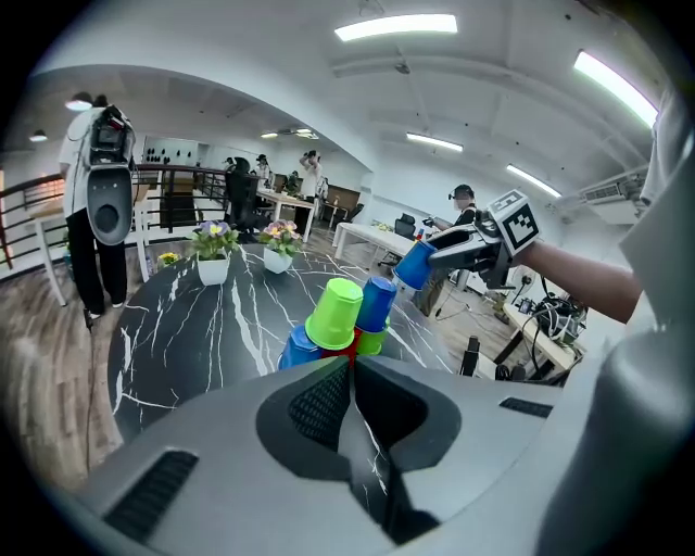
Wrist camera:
Prompt: In this image, which is closer: point (319,424) or point (257,142)?
Response: point (319,424)

Prompt: Looking at this photo, what's the depth of point (249,300) in feet?
Response: 1.1 ft

Prompt: Need to know the nearer one: point (298,392) or point (484,177).
Response: point (298,392)

